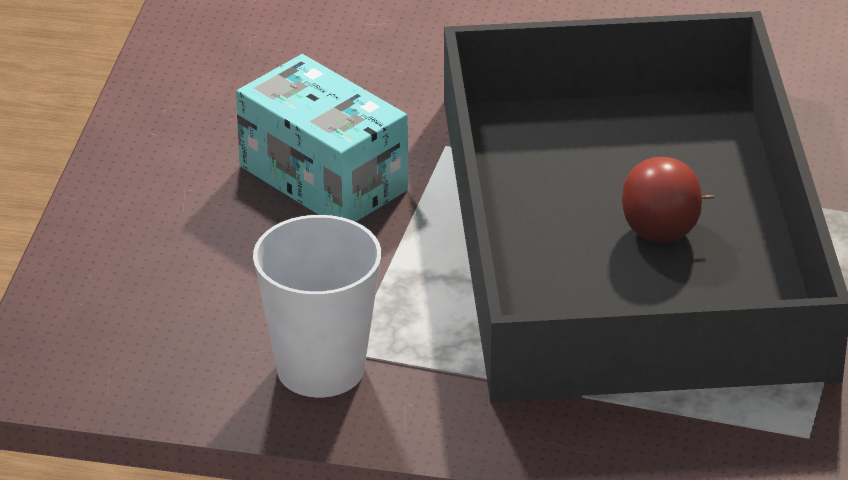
Prompt: How far off is the point at column 752, row 343 from the cup at column 318, row 300 in feet? Round it.
Response: 1 foot

Prompt: Compared with the point at column 566, row 130, is the cup at column 318, row 300 closer to the camera? (yes/no)
Response: yes

Prompt: Give me the depth of the point at column 400, row 85. In feet, please. Round it.
Response: 8 feet

Prompt: distance from camera to the box at column 322, row 139 in feet? Round it.
Response: 8 feet

Prompt: Let me know the depth of the point at column 610, row 299. In feet, please. Round it.
Response: 7 feet

